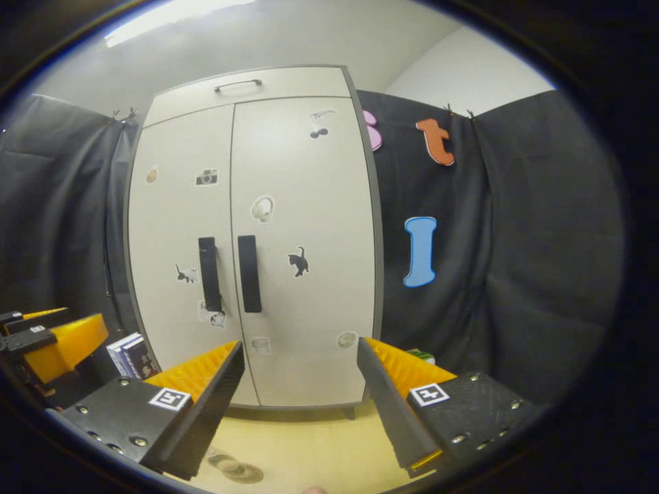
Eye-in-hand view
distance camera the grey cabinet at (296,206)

roughly 36.6 centimeters

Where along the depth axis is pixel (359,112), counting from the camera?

roughly 37.6 centimeters

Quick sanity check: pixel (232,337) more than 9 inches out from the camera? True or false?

true

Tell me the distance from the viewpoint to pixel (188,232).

roughly 33.9 centimeters

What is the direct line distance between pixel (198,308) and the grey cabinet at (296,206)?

roughly 28.8 centimeters

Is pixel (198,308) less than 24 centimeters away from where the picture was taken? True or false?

false

